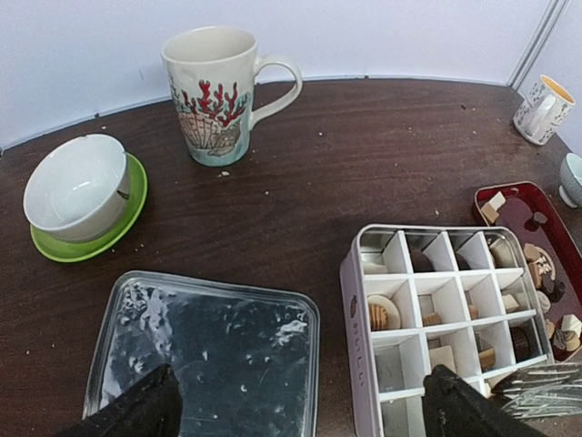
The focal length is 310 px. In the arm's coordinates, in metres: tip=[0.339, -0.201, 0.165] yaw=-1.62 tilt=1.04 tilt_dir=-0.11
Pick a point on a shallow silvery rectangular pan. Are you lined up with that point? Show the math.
Shallow silvery rectangular pan: pixel (239, 345)
Spot straight below the gripper: (281, 402)
Gap right in the picture ≈ -0.036 m
Gap up in the picture ≈ 0.045 m
Picture right, in the arm's axes = (cos(yaw), sin(yaw)) = (cos(-1.62), sin(-1.62)) = (-0.049, -0.999)
Picture up, in the arm's axes = (-sin(yaw), cos(yaw)) = (0.999, -0.049)
Move = gap right × picture right + gap up × picture up = -0.036 × (-0.049, -0.999) + 0.045 × (0.999, -0.049) = (0.047, 0.034) m
Goal = tip + move = (0.339, -0.201) + (0.047, 0.034) = (0.386, -0.167) m
Distance to move = √(0.047² + 0.034²) = 0.058 m
Lined up (within 0.02 m)? 0.058 ≥ 0.02, so no
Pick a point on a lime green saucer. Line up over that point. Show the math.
Lime green saucer: pixel (59, 250)
Spot straight below the gripper: (281, 402)
Gap right in the picture ≈ -0.233 m
Gap up in the picture ≈ 0.108 m
Picture right, in the arm's axes = (cos(yaw), sin(yaw)) = (cos(-1.62), sin(-1.62)) = (-0.049, -0.999)
Picture up, in the arm's axes = (-sin(yaw), cos(yaw)) = (0.999, -0.049)
Move = gap right × picture right + gap up × picture up = -0.233 × (-0.049, -0.999) + 0.108 × (0.999, -0.049) = (0.119, 0.227) m
Goal = tip + move = (0.339, -0.201) + (0.119, 0.227) = (0.458, 0.026) m
Distance to move = √(0.119² + 0.227²) = 0.256 m
Lined up already (within 0.02 m)? 0.256 ≥ 0.02, so no
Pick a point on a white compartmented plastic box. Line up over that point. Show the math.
White compartmented plastic box: pixel (388, 360)
Spot straight below the gripper: (281, 402)
Gap right in the picture ≈ 0.091 m
Gap up in the picture ≈ 0.035 m
Picture right, in the arm's axes = (cos(yaw), sin(yaw)) = (cos(-1.62), sin(-1.62)) = (-0.049, -0.999)
Picture up, in the arm's axes = (-sin(yaw), cos(yaw)) = (0.999, -0.049)
Move = gap right × picture right + gap up × picture up = 0.091 × (-0.049, -0.999) + 0.035 × (0.999, -0.049) = (0.031, -0.093) m
Goal = tip + move = (0.339, -0.201) + (0.031, -0.093) = (0.370, -0.294) m
Distance to move = √(0.031² + (-0.093)²) = 0.098 m
Lined up already (within 0.02 m)? 0.098 ≥ 0.02, so no
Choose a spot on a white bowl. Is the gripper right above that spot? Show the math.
White bowl: pixel (77, 188)
Spot straight below the gripper: (281, 402)
Gap right in the picture ≈ -0.233 m
Gap up in the picture ≈ 0.177 m
Picture right, in the arm's axes = (cos(yaw), sin(yaw)) = (cos(-1.62), sin(-1.62)) = (-0.049, -0.999)
Picture up, in the arm's axes = (-sin(yaw), cos(yaw)) = (0.999, -0.049)
Move = gap right × picture right + gap up × picture up = -0.233 × (-0.049, -0.999) + 0.177 × (0.999, -0.049) = (0.188, 0.224) m
Goal = tip + move = (0.339, -0.201) + (0.188, 0.224) = (0.527, 0.023) m
Distance to move = √(0.188² + 0.224²) = 0.292 m
Lined up (within 0.02 m)? 0.292 ≥ 0.02, so no
